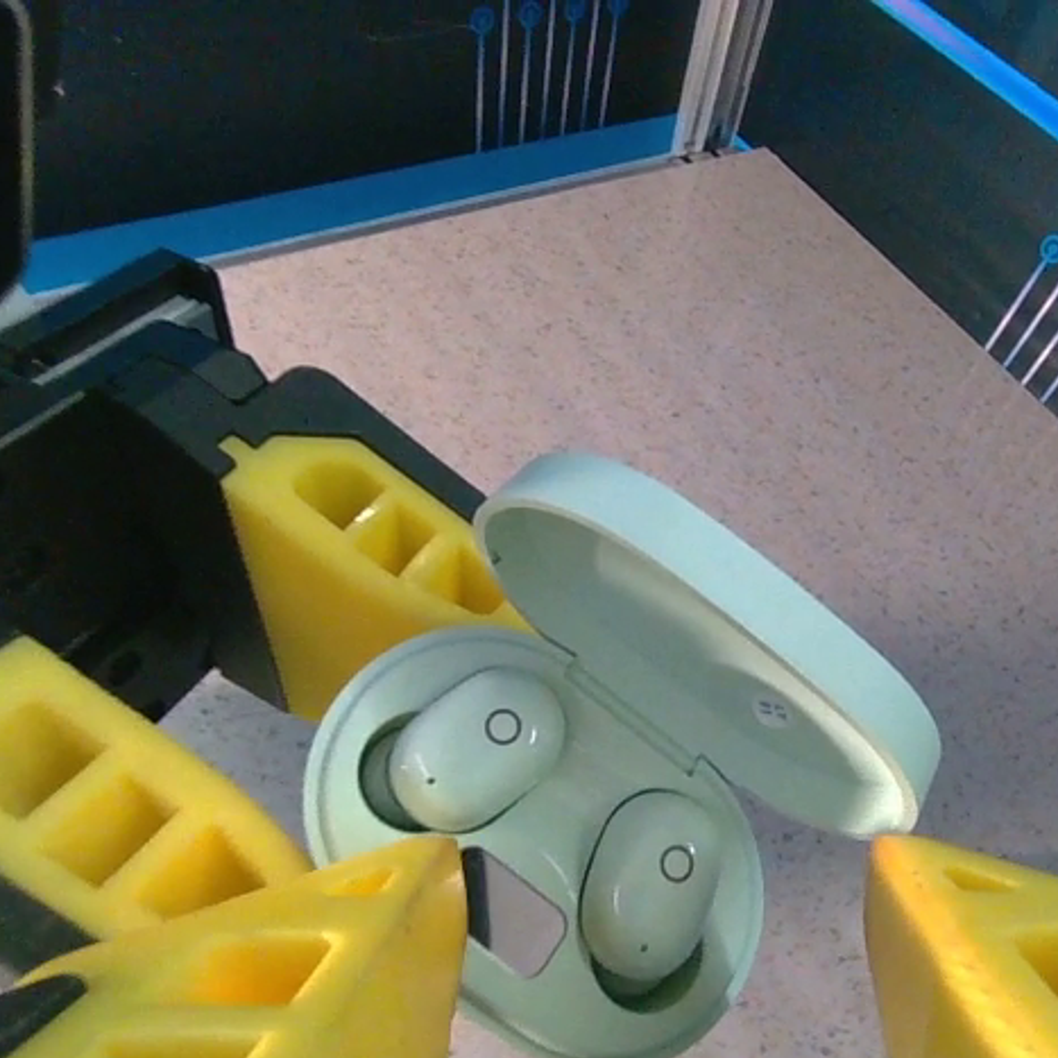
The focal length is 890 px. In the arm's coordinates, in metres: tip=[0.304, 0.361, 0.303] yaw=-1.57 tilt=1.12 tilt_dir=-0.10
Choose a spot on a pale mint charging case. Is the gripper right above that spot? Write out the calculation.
Pale mint charging case: at (606, 997)
Spot straight below the gripper: (653, 899)
Offset right in the picture ≈ -0.004 m
Offset up in the picture ≈ -0.009 m
Picture right, in the arm's axes = (cos(yaw), sin(yaw)) = (cos(-1.57), sin(-1.57)) = (0.001, -1.000)
Picture up, in the arm's axes = (-sin(yaw), cos(yaw)) = (1.000, 0.001)
Move = offset right × picture right + offset up × picture up = -0.004 × (0.001, -1.000) + (-0.009) × (1.000, 0.001) = (-0.009, 0.004) m
Goal = tip + move = (0.304, 0.361) + (-0.009, 0.004) = (0.295, 0.365) m
Length of the move = √((-0.009)² + 0.004²) = 0.010 m
Lined up (within 0.02 m)? 0.010 < 0.02, so yes
